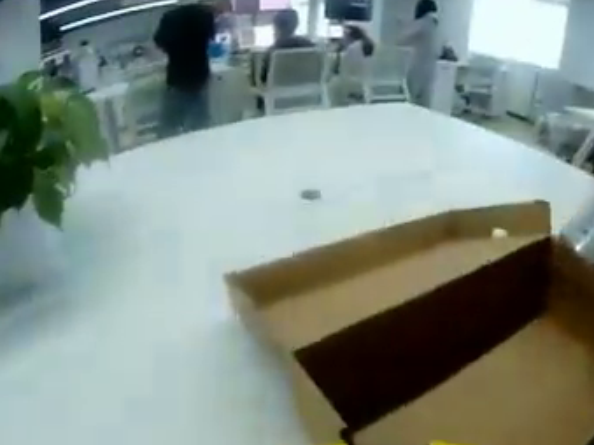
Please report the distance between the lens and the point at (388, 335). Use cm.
24.4 centimetres.
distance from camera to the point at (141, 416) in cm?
26.9 centimetres.
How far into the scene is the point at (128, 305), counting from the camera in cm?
39.7 centimetres.
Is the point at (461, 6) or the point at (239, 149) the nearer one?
The point at (239, 149).
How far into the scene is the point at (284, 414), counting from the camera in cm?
26.4 centimetres.
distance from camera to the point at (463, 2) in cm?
461.4 centimetres.
